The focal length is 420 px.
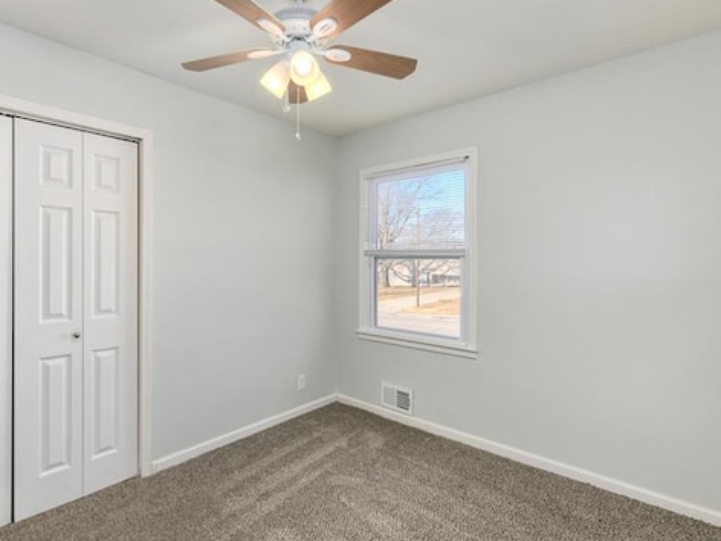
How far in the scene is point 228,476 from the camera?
2558 millimetres

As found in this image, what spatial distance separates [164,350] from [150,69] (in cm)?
173

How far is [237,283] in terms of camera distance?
3.04 m

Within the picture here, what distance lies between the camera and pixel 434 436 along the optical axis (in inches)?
129

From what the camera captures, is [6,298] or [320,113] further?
[320,113]

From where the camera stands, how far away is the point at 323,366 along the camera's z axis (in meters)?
3.81

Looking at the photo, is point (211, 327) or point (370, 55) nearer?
point (370, 55)

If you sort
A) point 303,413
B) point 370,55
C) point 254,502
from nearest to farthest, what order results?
point 370,55 < point 254,502 < point 303,413

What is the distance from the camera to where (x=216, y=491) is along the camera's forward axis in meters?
2.39

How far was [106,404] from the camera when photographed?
2361 millimetres

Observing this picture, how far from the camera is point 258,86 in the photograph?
2.70 meters

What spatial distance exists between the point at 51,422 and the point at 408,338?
2.45 metres

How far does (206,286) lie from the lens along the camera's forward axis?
283 centimetres

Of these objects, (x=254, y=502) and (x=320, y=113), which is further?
(x=320, y=113)

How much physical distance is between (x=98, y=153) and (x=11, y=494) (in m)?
1.85

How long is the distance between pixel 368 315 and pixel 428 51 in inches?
85.5

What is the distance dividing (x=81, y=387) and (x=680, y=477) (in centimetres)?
327

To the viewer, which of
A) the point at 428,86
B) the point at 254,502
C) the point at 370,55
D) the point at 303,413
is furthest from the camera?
the point at 303,413

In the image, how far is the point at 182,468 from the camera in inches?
103

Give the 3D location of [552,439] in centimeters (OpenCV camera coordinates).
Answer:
(118, 106, 284)

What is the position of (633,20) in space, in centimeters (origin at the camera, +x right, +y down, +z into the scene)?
(127, -119, 213)

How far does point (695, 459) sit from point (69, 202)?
11.7 ft

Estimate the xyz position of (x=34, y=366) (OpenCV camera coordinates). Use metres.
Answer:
(-1.73, 0.51, 2.07)
